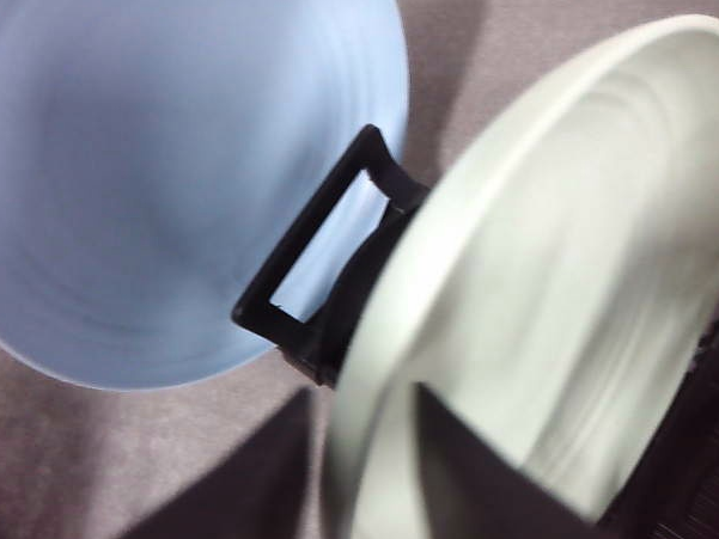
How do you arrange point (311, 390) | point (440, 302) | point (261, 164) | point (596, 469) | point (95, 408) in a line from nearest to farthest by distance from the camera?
point (440, 302)
point (596, 469)
point (261, 164)
point (311, 390)
point (95, 408)

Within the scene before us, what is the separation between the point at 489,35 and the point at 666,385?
0.218m

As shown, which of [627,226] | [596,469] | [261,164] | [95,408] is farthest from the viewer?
[95,408]

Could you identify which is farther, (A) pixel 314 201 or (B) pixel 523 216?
(A) pixel 314 201

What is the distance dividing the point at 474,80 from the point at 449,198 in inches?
9.68

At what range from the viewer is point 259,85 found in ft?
0.751

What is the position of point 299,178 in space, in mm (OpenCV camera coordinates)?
(-29, -44, 261)

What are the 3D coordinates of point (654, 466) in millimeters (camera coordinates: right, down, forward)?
(119, 80, 219)

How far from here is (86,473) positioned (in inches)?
11.83

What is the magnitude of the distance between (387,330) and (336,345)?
0.595 feet

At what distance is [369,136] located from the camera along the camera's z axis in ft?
0.775

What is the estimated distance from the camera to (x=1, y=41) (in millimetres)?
154

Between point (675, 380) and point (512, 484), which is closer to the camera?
point (512, 484)

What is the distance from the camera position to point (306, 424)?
10.4 centimetres

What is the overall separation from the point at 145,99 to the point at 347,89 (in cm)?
9.3

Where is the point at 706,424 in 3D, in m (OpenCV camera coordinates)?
(0.142, 0.064, 0.222)

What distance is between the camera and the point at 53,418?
0.315 metres

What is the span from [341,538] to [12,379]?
12.33 inches

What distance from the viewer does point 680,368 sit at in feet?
0.719

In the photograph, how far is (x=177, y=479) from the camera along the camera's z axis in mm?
288

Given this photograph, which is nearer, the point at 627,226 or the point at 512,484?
the point at 512,484

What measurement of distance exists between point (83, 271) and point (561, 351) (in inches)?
6.98

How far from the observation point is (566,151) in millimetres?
142
